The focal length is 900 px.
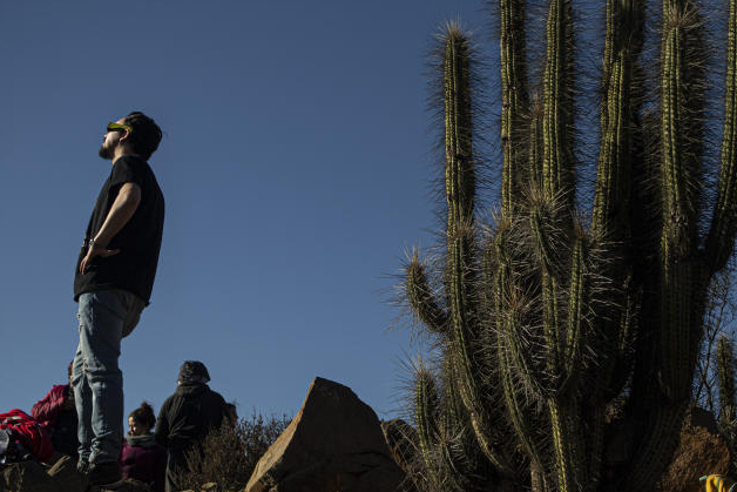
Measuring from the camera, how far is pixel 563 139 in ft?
17.7

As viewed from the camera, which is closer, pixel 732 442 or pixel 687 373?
pixel 687 373

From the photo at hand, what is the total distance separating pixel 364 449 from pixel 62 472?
86.0 inches

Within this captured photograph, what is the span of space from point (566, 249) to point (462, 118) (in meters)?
1.55

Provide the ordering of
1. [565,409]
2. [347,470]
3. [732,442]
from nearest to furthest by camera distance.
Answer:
[565,409]
[347,470]
[732,442]

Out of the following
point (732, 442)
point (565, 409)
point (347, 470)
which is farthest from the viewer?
point (732, 442)

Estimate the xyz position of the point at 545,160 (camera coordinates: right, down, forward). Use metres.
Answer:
(1.07, -0.52, 5.37)

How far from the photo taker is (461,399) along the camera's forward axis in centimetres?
525

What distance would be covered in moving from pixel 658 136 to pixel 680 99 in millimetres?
300

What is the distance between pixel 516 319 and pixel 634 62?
6.72ft

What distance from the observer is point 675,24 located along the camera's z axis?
17.5ft

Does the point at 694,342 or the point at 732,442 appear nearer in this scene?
the point at 694,342

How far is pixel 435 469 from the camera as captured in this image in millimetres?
5213

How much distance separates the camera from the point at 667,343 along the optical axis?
15.6 feet

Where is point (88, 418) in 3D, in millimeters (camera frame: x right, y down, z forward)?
(-1578, 974, 5129)

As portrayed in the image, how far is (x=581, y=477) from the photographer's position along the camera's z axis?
15.2 ft

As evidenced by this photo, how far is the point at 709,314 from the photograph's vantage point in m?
5.03

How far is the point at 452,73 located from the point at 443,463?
2.60 meters

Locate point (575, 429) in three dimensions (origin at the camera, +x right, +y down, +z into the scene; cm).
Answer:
(109, 96, 468)

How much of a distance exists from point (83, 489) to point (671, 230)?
3364 millimetres

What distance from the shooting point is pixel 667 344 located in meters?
4.76

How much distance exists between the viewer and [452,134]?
19.6 feet

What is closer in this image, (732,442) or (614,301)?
(614,301)
